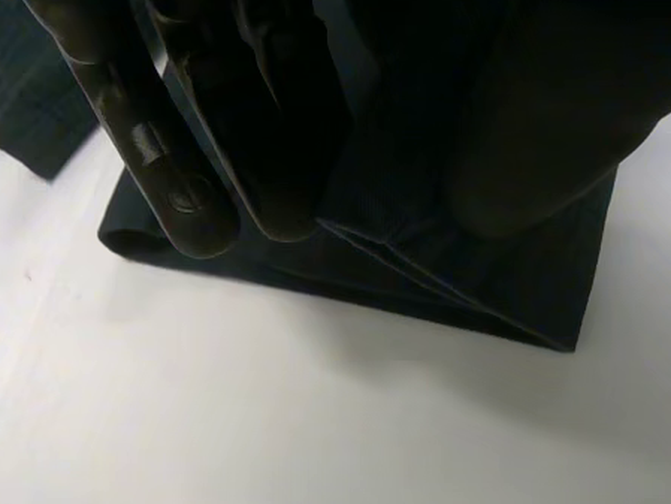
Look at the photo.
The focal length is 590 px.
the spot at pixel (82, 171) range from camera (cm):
30.2
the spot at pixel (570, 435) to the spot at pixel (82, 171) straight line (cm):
26.1
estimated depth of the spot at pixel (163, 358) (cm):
22.1
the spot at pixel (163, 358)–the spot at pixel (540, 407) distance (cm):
13.9
